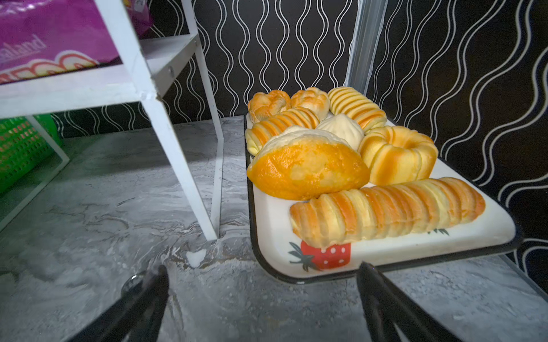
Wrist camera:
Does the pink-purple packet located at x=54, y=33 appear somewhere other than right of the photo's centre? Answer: Yes.
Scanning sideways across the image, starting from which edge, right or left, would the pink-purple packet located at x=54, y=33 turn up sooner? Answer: Left.
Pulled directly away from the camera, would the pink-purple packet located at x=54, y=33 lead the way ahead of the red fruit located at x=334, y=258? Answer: No.
